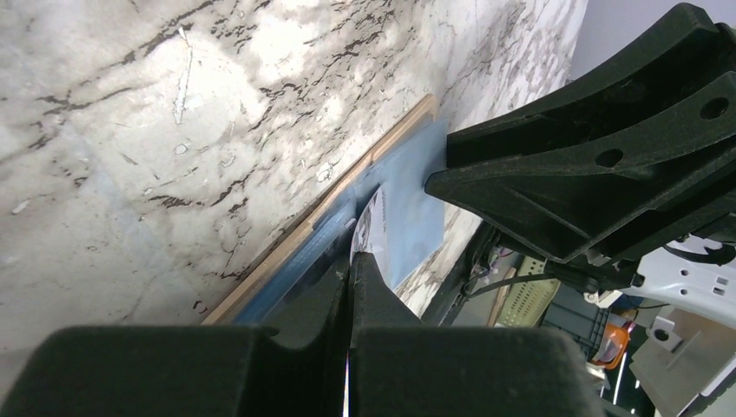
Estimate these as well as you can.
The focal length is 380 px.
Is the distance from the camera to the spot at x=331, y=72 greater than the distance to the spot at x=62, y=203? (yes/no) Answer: Yes.
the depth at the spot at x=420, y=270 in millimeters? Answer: 281
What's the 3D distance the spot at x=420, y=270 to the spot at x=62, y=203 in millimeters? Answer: 235
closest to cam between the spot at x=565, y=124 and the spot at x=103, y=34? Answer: spot at x=103, y=34
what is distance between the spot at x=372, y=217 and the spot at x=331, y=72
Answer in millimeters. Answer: 67
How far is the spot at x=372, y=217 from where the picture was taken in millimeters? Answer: 167
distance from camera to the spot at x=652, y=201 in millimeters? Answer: 145
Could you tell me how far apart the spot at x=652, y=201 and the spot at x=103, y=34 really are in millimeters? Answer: 179
